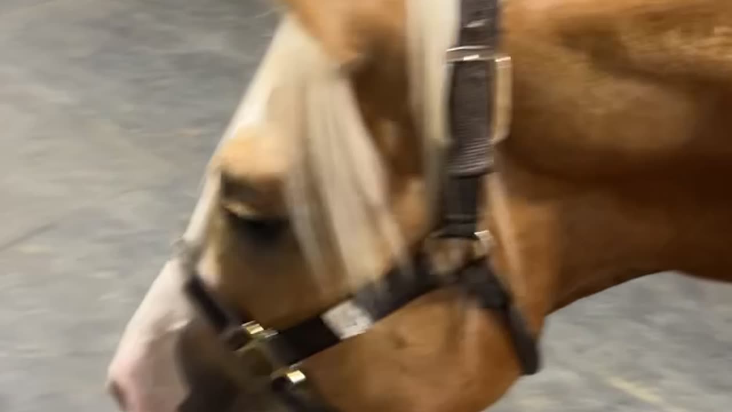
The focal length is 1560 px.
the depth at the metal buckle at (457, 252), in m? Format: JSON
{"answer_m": 1.32}
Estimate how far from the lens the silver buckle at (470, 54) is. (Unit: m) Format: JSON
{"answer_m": 1.18}
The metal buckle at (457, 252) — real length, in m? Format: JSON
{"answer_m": 0.05}
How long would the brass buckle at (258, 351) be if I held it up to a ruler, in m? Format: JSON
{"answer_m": 0.05}
